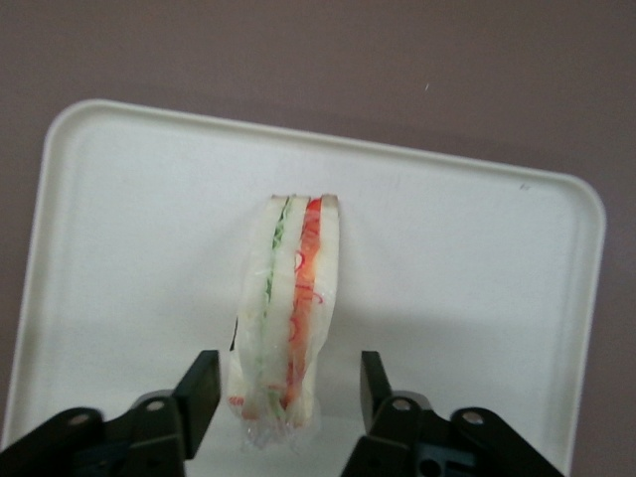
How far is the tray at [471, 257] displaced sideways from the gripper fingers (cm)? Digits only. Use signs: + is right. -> 11.9
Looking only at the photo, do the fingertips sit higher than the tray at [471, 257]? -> no
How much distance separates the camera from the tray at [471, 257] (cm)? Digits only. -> 27.1
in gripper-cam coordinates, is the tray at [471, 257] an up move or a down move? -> up
